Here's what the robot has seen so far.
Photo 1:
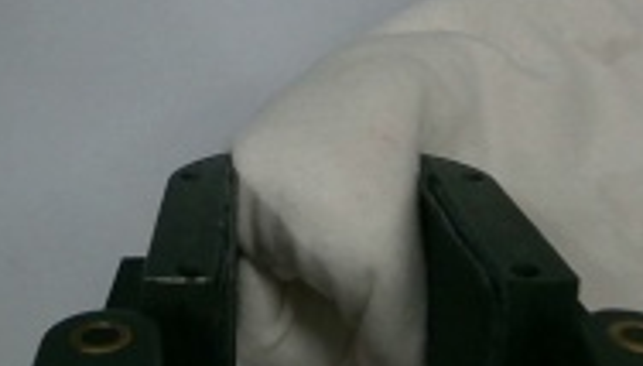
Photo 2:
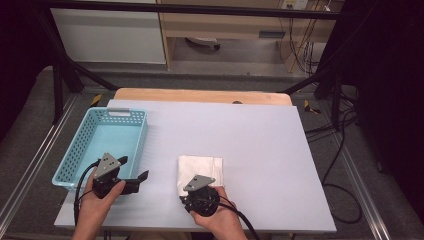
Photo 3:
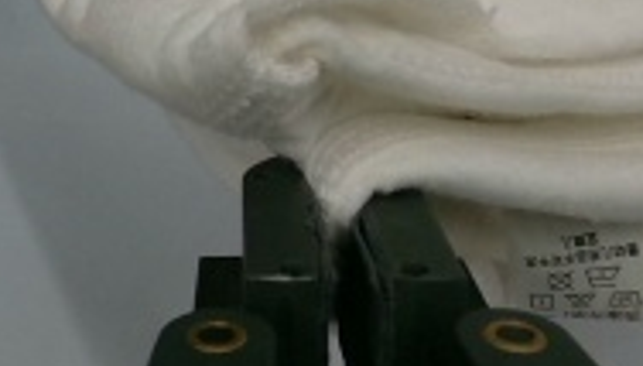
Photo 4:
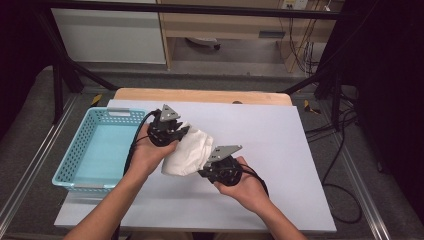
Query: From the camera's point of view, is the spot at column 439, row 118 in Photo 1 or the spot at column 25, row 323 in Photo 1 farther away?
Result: The spot at column 25, row 323 in Photo 1
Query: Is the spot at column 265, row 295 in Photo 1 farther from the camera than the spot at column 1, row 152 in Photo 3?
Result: No
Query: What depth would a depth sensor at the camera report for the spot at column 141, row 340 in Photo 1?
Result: 65 millimeters
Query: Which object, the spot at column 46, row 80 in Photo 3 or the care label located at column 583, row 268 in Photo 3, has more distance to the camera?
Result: The spot at column 46, row 80 in Photo 3
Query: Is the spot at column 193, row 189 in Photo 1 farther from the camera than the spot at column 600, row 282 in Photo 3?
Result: No
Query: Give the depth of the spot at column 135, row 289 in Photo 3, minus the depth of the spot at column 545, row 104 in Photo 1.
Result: 101 millimeters
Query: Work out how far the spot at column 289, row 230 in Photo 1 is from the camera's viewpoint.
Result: 90 millimeters
